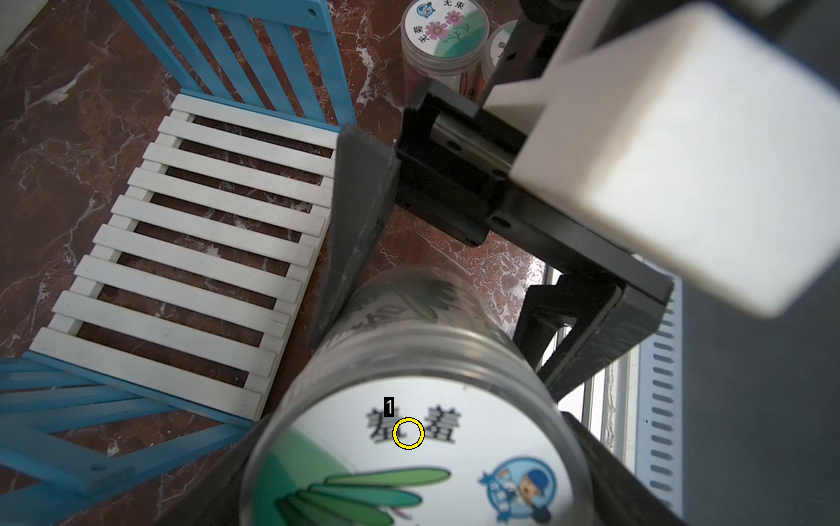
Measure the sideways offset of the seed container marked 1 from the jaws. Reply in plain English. 0.2 centimeters left, approximately.
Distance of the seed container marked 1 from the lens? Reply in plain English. It's about 6.3 centimeters away.
